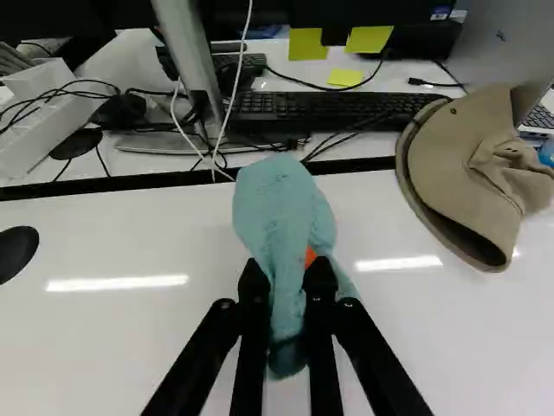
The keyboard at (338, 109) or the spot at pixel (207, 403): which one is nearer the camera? the spot at pixel (207, 403)
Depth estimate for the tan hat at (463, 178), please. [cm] 28.8 cm
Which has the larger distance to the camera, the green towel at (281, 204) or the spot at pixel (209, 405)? the spot at pixel (209, 405)
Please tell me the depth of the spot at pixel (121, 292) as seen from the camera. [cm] 21.9 cm
